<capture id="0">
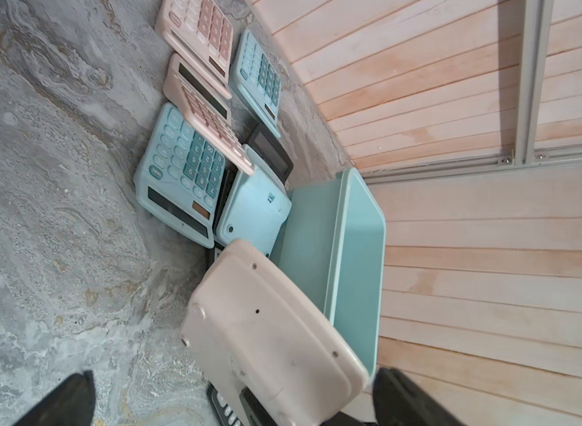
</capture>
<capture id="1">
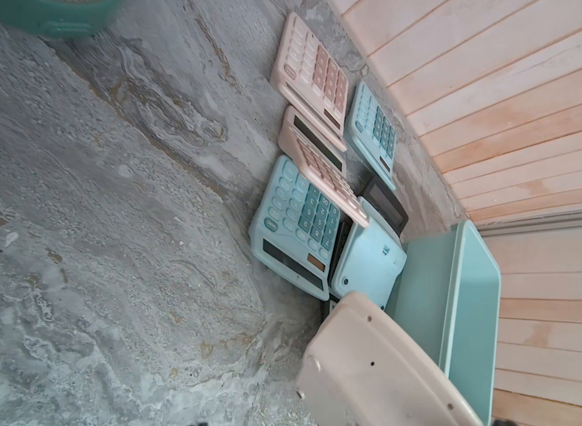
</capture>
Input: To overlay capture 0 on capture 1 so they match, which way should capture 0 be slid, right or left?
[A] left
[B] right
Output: [B] right
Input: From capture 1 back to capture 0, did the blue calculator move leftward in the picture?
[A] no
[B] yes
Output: [B] yes
